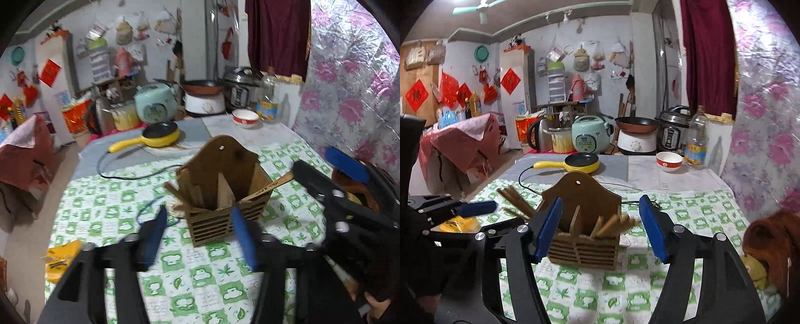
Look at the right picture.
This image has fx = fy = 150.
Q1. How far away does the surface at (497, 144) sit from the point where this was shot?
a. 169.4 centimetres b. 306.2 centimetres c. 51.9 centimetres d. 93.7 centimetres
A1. a

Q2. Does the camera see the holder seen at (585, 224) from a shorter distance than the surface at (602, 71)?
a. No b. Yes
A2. b

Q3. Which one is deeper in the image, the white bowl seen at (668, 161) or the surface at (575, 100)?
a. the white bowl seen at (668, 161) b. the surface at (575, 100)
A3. b

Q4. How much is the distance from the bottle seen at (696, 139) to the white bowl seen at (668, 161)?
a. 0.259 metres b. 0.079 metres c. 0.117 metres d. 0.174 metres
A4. d

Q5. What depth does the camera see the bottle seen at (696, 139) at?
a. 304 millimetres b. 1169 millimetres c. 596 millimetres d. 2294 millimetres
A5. c

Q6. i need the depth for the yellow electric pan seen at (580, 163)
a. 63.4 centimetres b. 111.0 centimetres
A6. a

